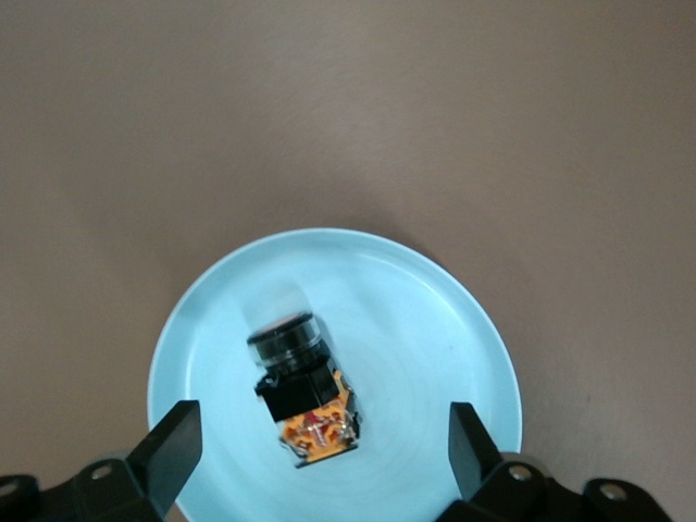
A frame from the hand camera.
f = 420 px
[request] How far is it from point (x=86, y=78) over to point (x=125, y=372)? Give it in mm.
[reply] Around 166 mm
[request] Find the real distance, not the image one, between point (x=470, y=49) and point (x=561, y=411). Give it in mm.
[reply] Around 185 mm
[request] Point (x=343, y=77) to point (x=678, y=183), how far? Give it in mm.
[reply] Around 169 mm
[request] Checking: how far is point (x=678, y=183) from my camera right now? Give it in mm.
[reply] Around 196 mm
